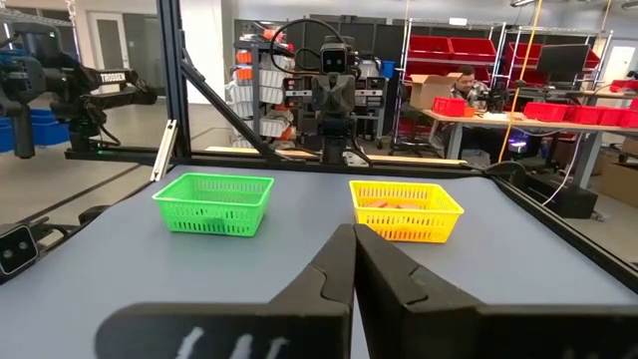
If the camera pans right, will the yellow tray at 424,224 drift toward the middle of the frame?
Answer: yes
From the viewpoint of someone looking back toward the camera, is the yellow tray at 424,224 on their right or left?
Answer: left
